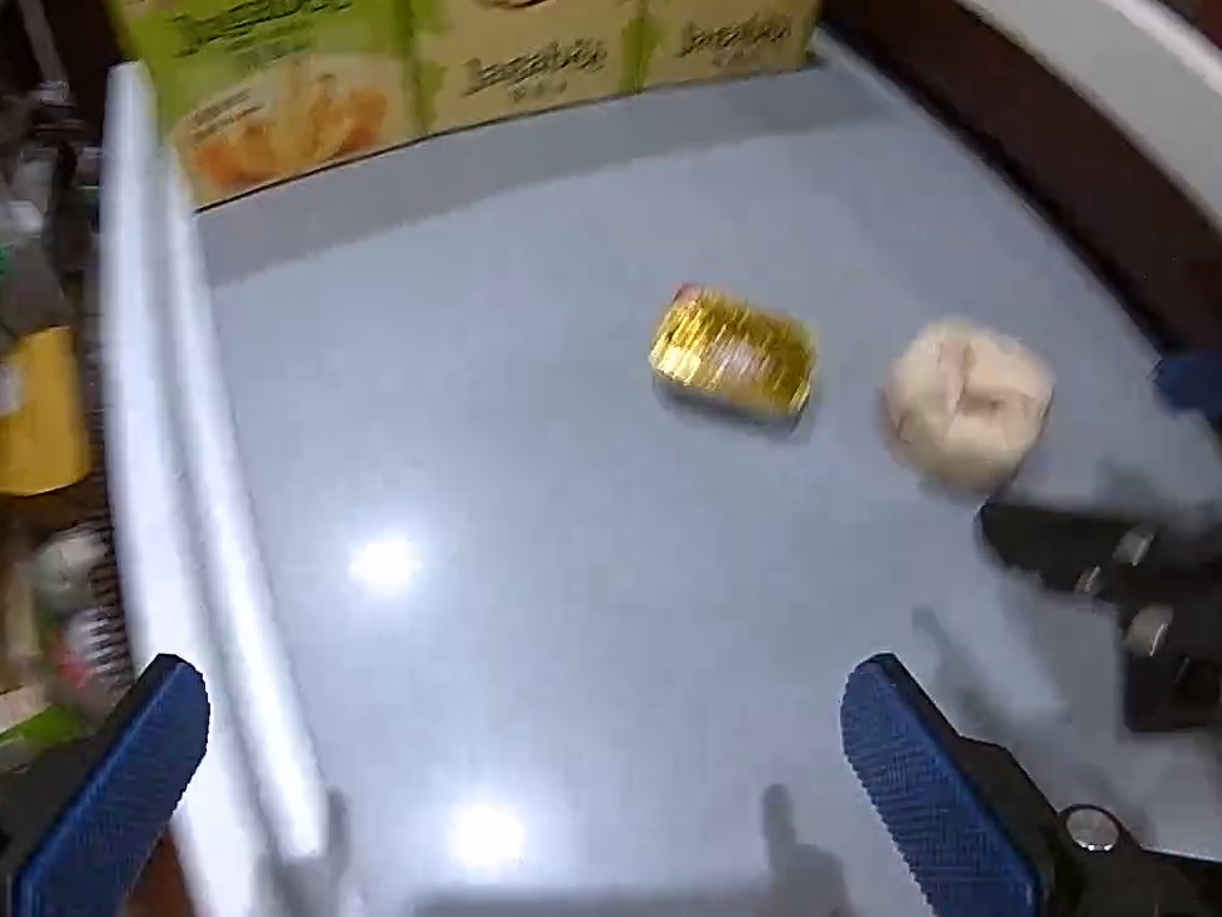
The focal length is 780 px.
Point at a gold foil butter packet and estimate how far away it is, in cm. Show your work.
Pixel: (733, 354)
Endpoints: (658, 327), (810, 380)
Size in pixels = √((810 − 658)² + (380 − 327)²) = 161 px
Physical size ≈ 5.0 cm
Depth = focal length × physical size / size in pixels = 780 × 5.0 / 161 = 24.2 cm
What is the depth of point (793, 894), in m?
0.160
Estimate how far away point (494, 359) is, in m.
0.251
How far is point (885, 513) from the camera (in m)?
0.216
